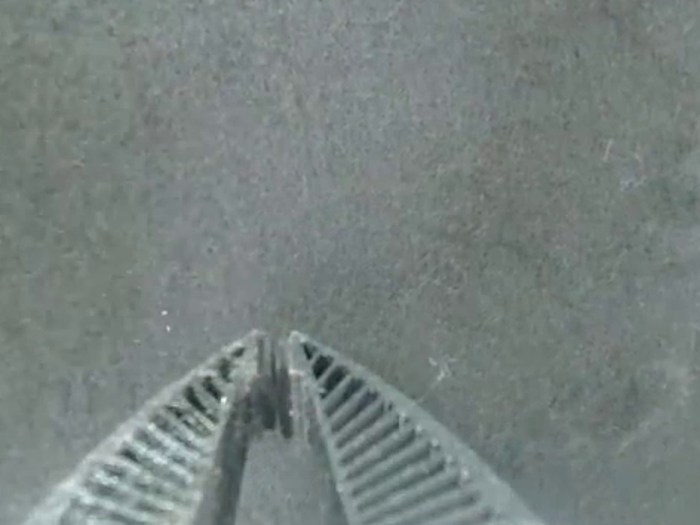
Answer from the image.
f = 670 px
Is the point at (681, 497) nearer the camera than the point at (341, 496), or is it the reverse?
I'd say the point at (341, 496).
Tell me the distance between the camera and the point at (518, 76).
0.153m from the camera.
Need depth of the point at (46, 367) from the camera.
0.130m.
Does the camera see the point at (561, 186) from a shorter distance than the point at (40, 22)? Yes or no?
No
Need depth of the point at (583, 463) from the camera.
Maybe 0.152m.
